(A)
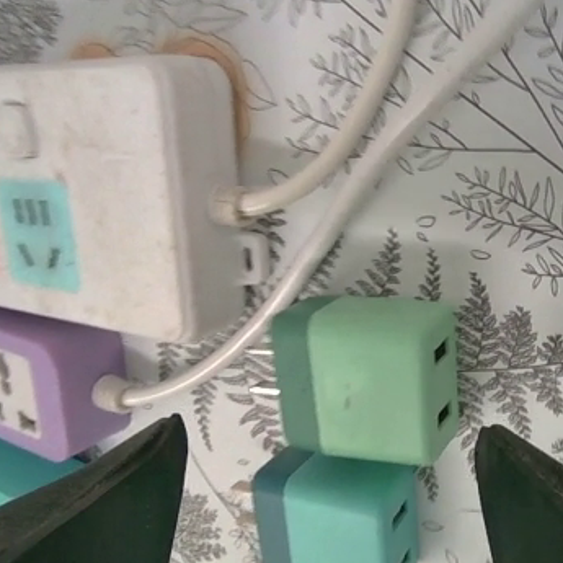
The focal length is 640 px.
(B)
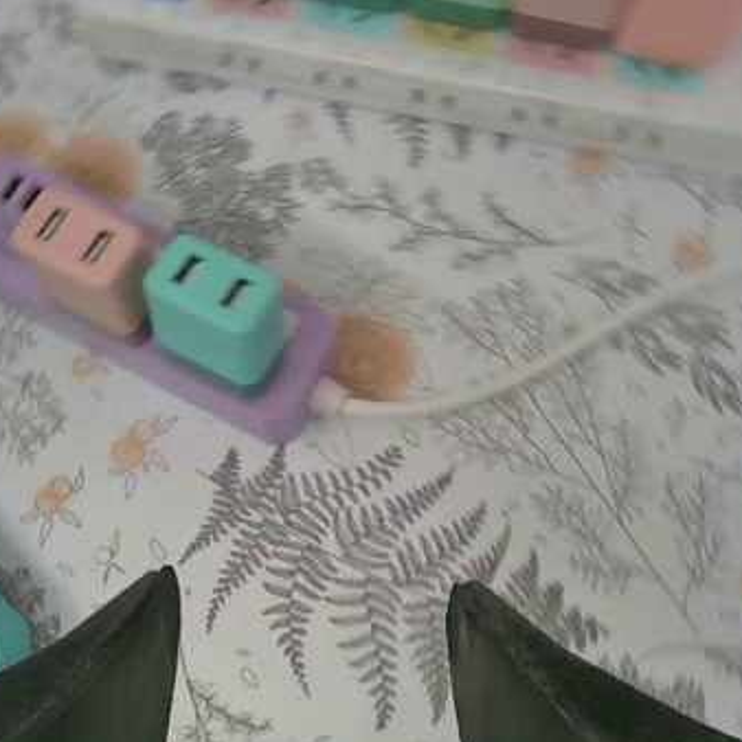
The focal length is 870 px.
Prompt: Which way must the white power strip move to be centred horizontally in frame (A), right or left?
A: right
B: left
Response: A

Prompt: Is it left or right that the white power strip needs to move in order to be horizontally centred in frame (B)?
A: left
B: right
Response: A

